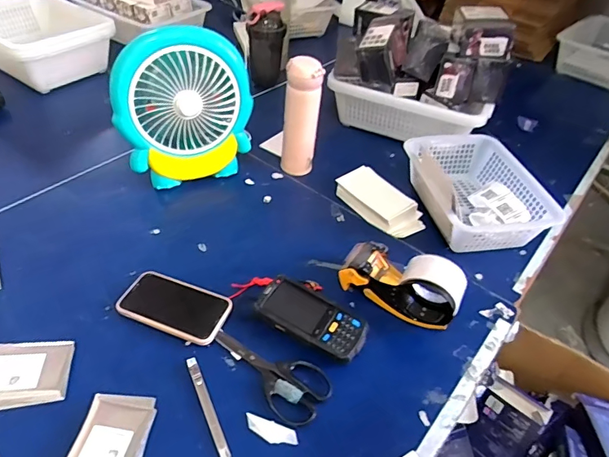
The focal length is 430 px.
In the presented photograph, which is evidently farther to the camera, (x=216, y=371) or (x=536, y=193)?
(x=536, y=193)

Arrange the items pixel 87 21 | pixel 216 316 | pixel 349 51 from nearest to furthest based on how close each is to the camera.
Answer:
pixel 216 316 → pixel 349 51 → pixel 87 21

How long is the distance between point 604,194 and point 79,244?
6.391 feet

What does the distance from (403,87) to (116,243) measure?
718 millimetres

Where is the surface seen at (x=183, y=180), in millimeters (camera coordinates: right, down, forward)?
(-232, -92, 818)

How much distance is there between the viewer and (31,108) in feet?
3.319

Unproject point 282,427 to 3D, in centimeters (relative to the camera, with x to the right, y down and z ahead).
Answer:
(-2.6, 23.2, 50.5)

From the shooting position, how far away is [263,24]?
1056 millimetres

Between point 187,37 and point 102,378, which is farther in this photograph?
point 187,37

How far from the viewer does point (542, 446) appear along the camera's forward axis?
2.564 feet

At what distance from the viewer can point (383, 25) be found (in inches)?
35.76

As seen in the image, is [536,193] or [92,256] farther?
[536,193]

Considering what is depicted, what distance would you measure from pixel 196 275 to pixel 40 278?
230 millimetres

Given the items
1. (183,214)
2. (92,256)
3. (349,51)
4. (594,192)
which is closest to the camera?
(92,256)

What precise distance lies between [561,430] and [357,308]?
459mm

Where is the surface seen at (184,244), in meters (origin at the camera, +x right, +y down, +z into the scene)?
(-0.201, 0.027, 0.715)

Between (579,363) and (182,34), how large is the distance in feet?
2.988

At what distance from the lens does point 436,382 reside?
1.862 ft

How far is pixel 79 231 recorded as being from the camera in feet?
2.344

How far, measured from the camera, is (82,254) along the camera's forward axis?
68.0 centimetres

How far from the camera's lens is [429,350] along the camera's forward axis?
605 mm

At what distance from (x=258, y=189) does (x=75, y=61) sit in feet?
1.983

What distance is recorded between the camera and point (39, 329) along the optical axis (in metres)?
0.570
